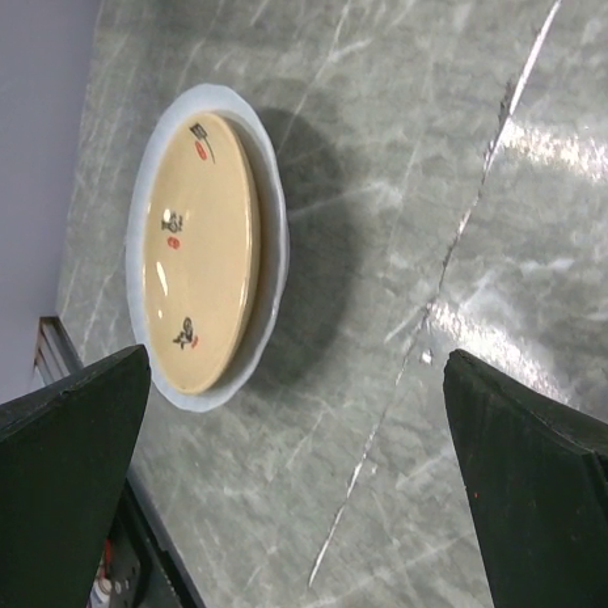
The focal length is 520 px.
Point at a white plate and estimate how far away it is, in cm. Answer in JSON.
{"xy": [215, 98], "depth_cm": 26.9}
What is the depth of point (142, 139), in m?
0.438
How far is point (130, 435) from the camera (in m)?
0.134
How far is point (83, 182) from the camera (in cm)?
55.9
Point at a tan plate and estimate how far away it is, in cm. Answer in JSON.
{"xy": [203, 223], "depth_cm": 30.5}
